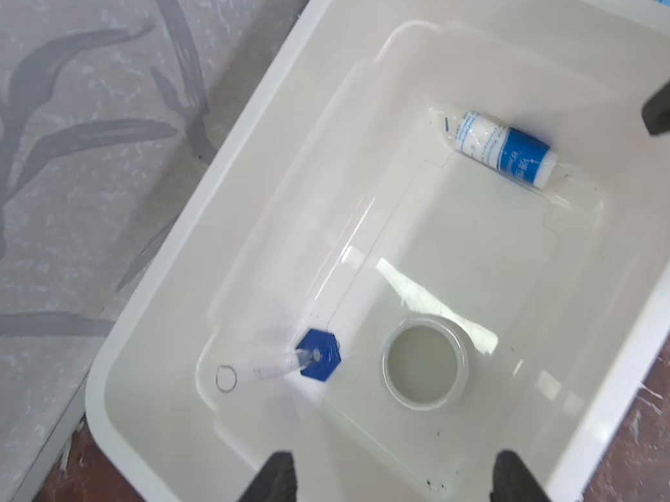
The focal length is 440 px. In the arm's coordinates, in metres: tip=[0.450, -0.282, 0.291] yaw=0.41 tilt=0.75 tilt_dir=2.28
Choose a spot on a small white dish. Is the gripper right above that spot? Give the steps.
Small white dish: at (425, 363)
Spot straight below the gripper: (480, 380)
Gap right in the image ≈ -0.040 m
Gap up in the image ≈ 0.013 m
Image right, in the arm's axes = (cos(yaw), sin(yaw)) = (cos(0.41), sin(0.41)) = (0.917, 0.399)
Image up, in the arm's axes = (-sin(yaw), cos(yaw)) = (-0.399, 0.917)
Move = gap right × image right + gap up × image up = -0.040 × (0.917, 0.399) + 0.013 × (-0.399, 0.917) = (-0.042, -0.004) m
Goal = tip + move = (0.450, -0.282) + (-0.042, -0.004) = (0.408, -0.286) m
Distance to move = √((-0.042)² + (-0.004)²) = 0.042 m
Lined up (within 0.02 m)? 0.042 ≥ 0.02, so no
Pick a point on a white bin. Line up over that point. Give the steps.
White bin: at (248, 218)
Spot straight below the gripper: (480, 380)
Gap right in the image ≈ -0.133 m
Gap up in the image ≈ 0.100 m
Image right, in the arm's axes = (cos(yaw), sin(yaw)) = (cos(0.41), sin(0.41)) = (0.917, 0.399)
Image up, in the arm's axes = (-sin(yaw), cos(yaw)) = (-0.399, 0.917)
Move = gap right × image right + gap up × image up = -0.133 × (0.917, 0.399) + 0.100 × (-0.399, 0.917) = (-0.162, 0.039) m
Goal = tip + move = (0.450, -0.282) + (-0.162, 0.039) = (0.288, -0.243) m
Distance to move = √((-0.162)² + 0.039²) = 0.167 m
Lined up to begin with (within 0.02 m)? 0.167 ≥ 0.02, so no
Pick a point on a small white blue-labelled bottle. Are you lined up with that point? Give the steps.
Small white blue-labelled bottle: at (506, 156)
Spot straight below the gripper: (480, 380)
Gap right in the image ≈ 0.031 m
Gap up in the image ≈ 0.165 m
Image right, in the arm's axes = (cos(yaw), sin(yaw)) = (cos(0.41), sin(0.41)) = (0.917, 0.399)
Image up, in the arm's axes = (-sin(yaw), cos(yaw)) = (-0.399, 0.917)
Move = gap right × image right + gap up × image up = 0.031 × (0.917, 0.399) + 0.165 × (-0.399, 0.917) = (-0.037, 0.164) m
Goal = tip + move = (0.450, -0.282) + (-0.037, 0.164) = (0.413, -0.118) m
Distance to move = √((-0.037)² + 0.164²) = 0.168 m
Lined up (within 0.02 m)? 0.168 ≥ 0.02, so no
